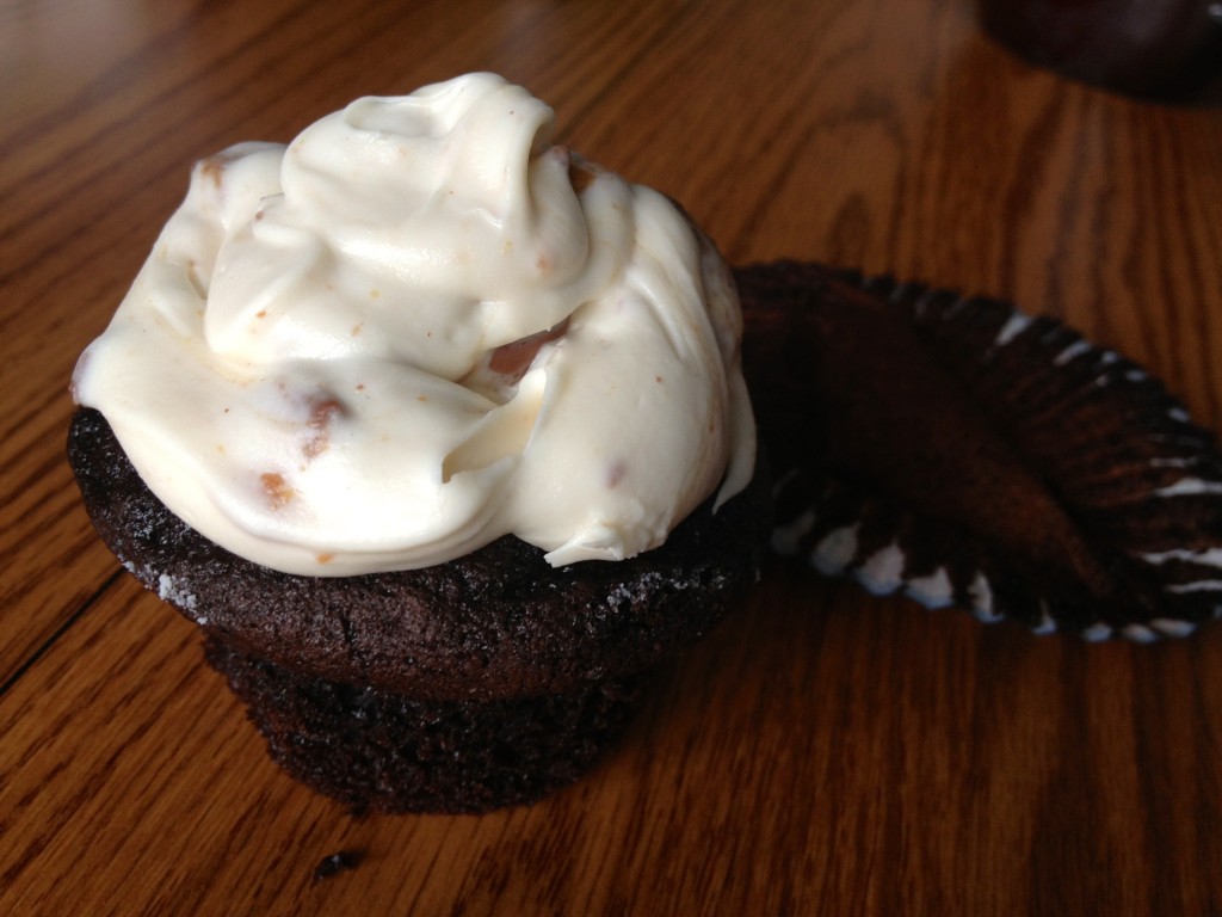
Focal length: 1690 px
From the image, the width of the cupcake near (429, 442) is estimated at 7.5 cm.
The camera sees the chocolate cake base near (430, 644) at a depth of 17.8 cm.
